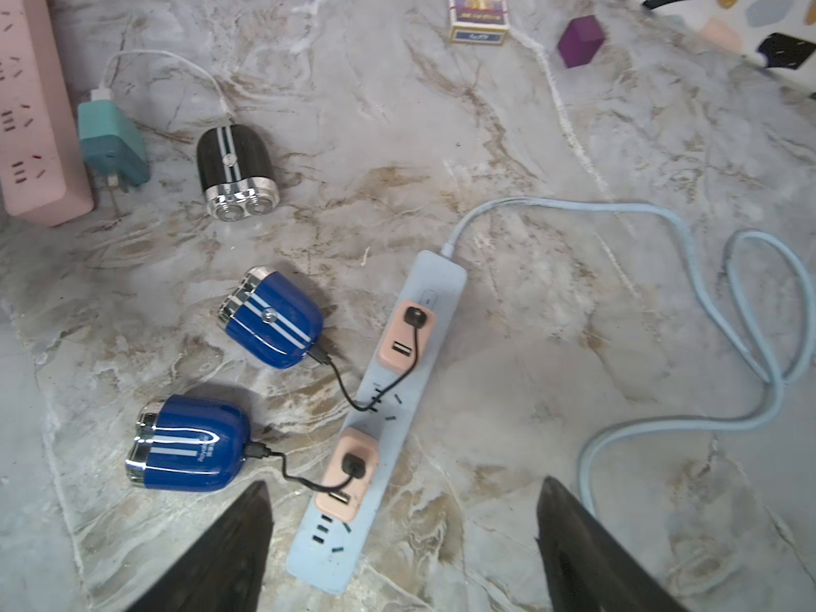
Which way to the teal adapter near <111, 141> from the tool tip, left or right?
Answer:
left
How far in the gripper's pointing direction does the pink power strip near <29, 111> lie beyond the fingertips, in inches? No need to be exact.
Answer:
approximately 9 in
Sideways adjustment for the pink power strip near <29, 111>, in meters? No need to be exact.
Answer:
0.29 m to the left
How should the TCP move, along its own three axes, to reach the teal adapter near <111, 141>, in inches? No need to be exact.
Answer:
9 in to the left / 3 in up / 8 in forward
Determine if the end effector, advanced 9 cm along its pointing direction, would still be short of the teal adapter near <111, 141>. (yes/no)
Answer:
yes
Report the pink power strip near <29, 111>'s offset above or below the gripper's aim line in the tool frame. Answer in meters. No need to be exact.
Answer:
0.09 m up
